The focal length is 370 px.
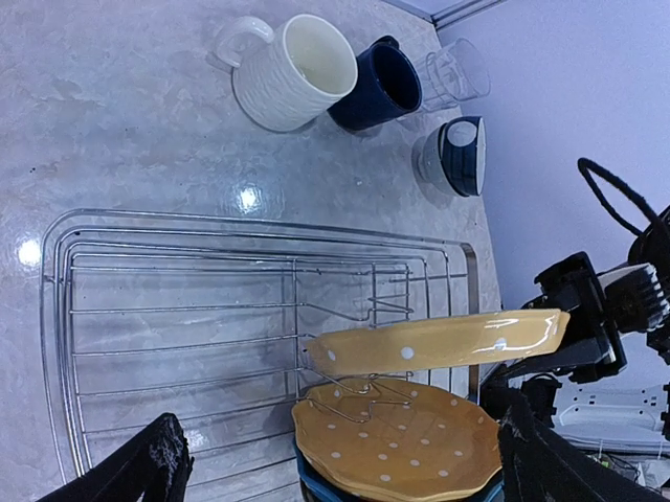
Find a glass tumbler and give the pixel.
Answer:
(455, 71)

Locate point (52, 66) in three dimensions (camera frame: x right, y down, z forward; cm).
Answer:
(-23.6, -15.4, 21.7)

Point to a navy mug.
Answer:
(382,84)

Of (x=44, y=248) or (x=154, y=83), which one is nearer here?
(x=44, y=248)

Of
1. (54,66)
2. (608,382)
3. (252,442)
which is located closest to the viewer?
(54,66)

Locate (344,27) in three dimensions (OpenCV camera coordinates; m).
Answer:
(0.013, -0.320, 0.462)

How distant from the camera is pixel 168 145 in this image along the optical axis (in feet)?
0.950

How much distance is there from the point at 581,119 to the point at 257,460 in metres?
0.748

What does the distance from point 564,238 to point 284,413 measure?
62.1 centimetres

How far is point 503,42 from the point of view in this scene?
629 millimetres

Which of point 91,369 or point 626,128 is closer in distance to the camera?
point 91,369

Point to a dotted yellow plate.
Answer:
[398,439]

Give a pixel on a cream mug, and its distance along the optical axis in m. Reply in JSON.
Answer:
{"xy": [293, 68], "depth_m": 0.283}

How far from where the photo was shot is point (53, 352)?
21.2cm

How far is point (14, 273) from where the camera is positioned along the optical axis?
0.197 meters

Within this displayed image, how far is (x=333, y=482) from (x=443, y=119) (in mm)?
589

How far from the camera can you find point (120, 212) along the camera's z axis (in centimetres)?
26.0

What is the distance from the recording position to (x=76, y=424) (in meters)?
0.214

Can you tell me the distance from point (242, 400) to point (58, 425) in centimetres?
16.7

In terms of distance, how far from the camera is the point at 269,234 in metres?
0.354

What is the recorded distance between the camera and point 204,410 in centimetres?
28.9
